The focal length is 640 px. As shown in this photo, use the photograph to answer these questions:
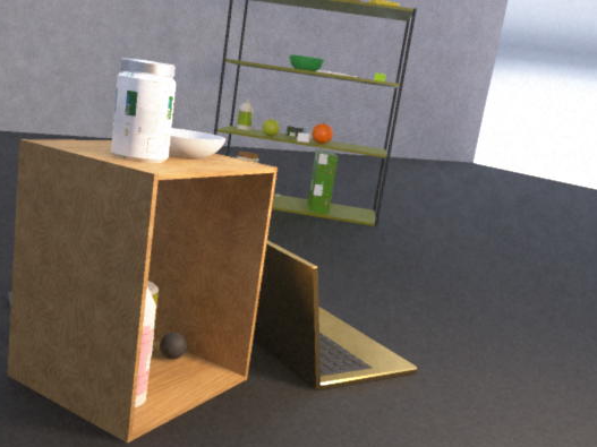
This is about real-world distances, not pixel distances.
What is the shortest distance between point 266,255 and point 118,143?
323mm

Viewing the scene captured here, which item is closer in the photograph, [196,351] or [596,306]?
[196,351]

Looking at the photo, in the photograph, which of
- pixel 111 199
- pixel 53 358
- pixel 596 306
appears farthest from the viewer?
pixel 596 306

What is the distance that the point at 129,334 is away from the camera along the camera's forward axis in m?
0.705

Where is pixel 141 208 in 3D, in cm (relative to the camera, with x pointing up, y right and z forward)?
(1.6, -16.9, 67.7)

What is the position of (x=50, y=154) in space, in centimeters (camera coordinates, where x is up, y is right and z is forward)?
(8.1, -29.2, 74.2)

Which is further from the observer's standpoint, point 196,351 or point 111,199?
point 196,351

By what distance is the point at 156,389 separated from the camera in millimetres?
845

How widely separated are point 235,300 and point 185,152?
0.242 metres

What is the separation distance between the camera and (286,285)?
937 mm

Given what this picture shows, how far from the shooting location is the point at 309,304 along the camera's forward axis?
891mm

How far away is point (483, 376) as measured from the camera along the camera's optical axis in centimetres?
107.8

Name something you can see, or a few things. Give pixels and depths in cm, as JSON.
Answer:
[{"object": "laptop", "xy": [299, 329], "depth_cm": 93.0}, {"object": "ball", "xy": [172, 345], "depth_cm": 92.2}, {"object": "bowl", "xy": [193, 145], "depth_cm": 78.6}, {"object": "jar", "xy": [143, 111], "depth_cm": 71.1}]

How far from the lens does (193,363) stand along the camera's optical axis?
3.079ft

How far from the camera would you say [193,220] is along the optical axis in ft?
3.093

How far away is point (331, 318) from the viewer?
1205 millimetres

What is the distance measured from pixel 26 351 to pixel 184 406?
0.214 meters

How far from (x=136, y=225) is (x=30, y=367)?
277mm
